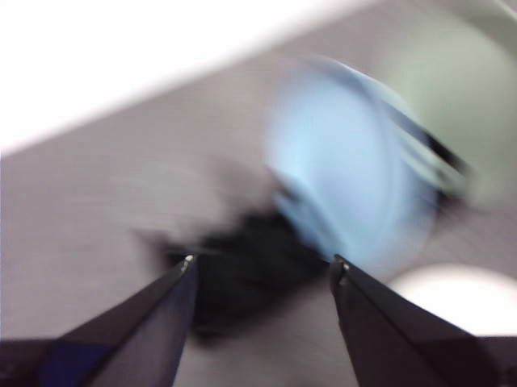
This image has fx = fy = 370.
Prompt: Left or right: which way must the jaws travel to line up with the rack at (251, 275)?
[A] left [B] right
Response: A

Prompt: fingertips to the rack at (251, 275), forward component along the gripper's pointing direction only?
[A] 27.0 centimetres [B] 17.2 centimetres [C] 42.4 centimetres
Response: A

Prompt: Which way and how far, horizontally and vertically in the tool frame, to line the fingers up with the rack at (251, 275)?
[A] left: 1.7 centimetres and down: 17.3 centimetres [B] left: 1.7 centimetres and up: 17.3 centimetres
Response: A

